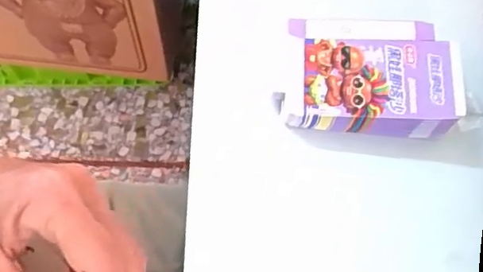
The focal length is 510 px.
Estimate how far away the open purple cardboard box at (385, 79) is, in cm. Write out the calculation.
Endpoints: (287, 72), (464, 85)
Real size: about 14.2 cm
Size in the image = sqrt((464 - 287)^2 + (85 - 72)^2) = 177 px
Distance = focal length * real size / size in the image = 510 * 14.2 / 177 = 40.9 cm
